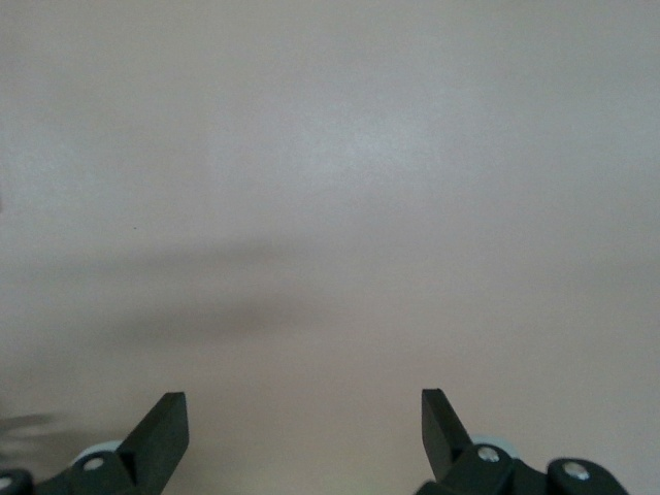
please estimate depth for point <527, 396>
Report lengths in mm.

I'd say 650 mm.

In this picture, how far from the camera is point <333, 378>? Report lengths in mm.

617 mm or so.

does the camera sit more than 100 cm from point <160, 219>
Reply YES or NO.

NO

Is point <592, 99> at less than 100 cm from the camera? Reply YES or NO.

YES

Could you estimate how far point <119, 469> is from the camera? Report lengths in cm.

Its depth is about 10 cm.

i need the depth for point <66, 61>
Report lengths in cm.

52 cm or so.

